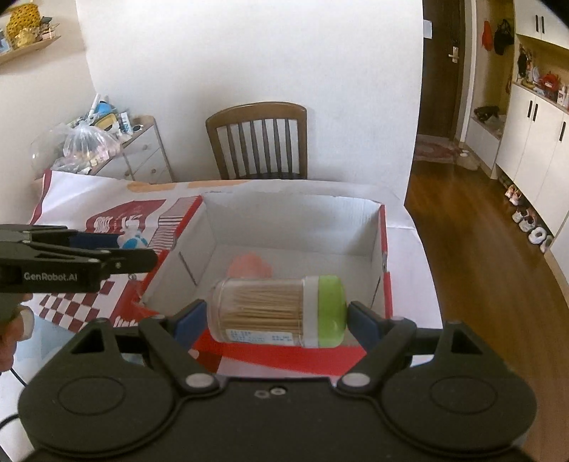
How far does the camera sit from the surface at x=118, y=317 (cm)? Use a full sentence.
The distance between the lens and the surface at x=118, y=317 is 35.8 cm.

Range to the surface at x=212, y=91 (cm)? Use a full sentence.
The distance between the lens and the surface at x=212, y=91 is 103.8 cm.

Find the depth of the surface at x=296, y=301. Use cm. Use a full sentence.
The surface at x=296, y=301 is at a depth of 13.0 cm.

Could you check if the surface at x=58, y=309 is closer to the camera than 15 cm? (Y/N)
N

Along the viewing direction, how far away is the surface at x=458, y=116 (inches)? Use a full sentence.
The surface at x=458, y=116 is at a depth of 84.5 in.

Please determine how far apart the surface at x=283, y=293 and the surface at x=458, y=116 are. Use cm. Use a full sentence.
The surface at x=283, y=293 and the surface at x=458, y=116 are 312.5 cm apart.

